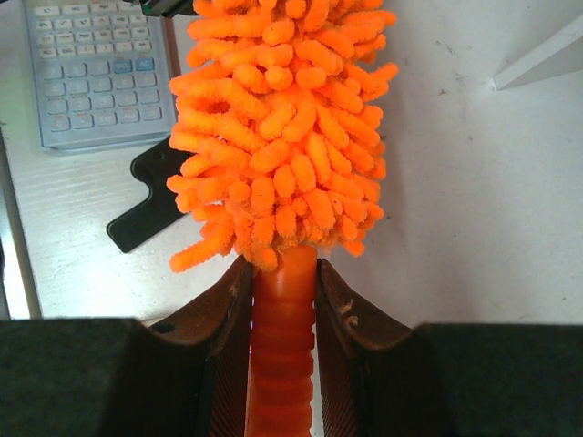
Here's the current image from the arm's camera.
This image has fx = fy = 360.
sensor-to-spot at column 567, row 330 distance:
3.4 centimeters
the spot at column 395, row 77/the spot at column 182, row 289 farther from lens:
the spot at column 395, row 77
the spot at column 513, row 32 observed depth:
28.1 centimeters
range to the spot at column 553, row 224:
26.7 centimeters
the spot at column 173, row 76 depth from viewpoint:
23.5 centimeters
